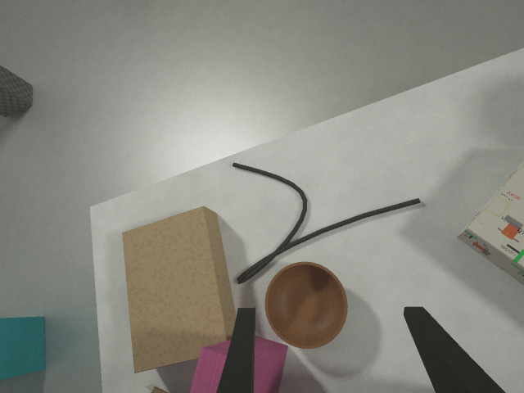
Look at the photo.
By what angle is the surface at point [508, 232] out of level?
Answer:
Roughly 0°
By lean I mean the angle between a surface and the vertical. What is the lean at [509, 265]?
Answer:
Roughly 0°
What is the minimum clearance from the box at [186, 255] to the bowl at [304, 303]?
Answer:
Roughly 4.3 centimetres
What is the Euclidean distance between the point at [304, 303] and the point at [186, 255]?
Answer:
Roughly 14.0 centimetres
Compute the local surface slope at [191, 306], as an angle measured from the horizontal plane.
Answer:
Roughly 0°
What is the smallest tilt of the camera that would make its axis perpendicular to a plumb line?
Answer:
Roughly 66°
